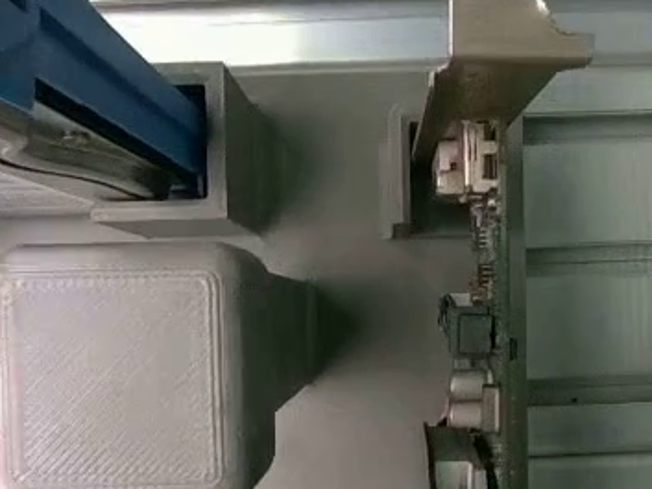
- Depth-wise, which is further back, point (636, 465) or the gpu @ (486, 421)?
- point (636, 465)
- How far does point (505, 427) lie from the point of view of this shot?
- 13.3 centimetres
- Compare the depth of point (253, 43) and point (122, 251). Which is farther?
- point (253, 43)
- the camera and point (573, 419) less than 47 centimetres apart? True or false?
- true
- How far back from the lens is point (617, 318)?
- 21.1 centimetres
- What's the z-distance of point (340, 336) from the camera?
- 21.5 centimetres
